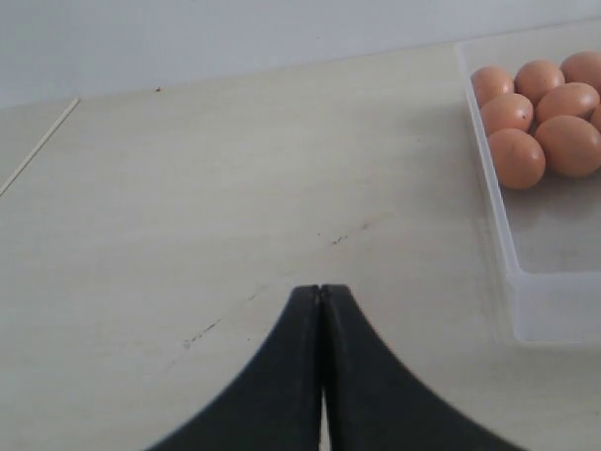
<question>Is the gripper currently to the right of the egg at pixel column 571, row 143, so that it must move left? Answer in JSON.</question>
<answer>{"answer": false}</answer>
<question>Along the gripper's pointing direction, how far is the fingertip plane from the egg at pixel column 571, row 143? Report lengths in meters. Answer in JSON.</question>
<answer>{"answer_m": 0.243}</answer>
